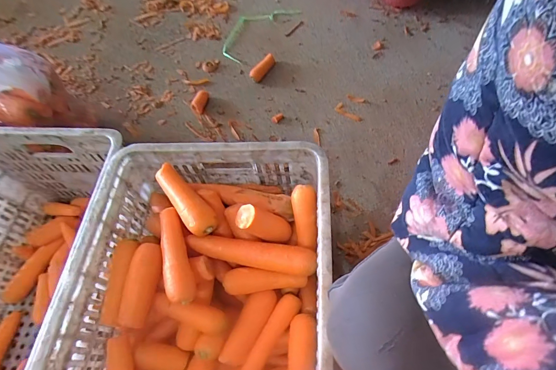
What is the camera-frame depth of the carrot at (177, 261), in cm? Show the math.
Opposite edges: (169, 207), (183, 303)
Actual size parallel to the image plane ≈ 14.8 cm
Apparent size = sqrt((183 - 169)^2 + (303 - 207)^2) = 97 px
Focal length ≈ 310 px
Depth = focal length * actual size / apparent size = 310 * 14.8 / 97 = 47.3 cm
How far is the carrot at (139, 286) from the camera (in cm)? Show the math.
Opposite edges: (153, 243), (127, 328)
Actual size parallel to the image plane ≈ 13.2 cm
Apparent size = sqrt((153 - 127)^2 + (328 - 243)^2) = 89 px
Depth = focal length * actual size / apparent size = 310 * 13.2 / 89 = 46.0 cm
